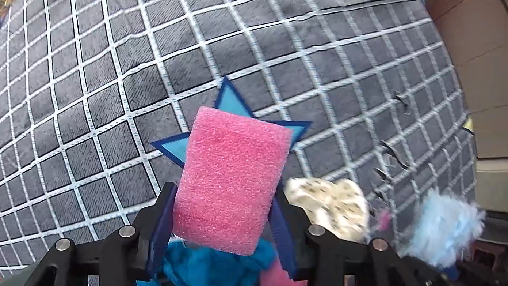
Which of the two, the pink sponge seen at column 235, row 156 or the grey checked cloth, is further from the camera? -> the grey checked cloth
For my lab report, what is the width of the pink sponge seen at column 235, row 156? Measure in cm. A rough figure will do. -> Around 4 cm across.
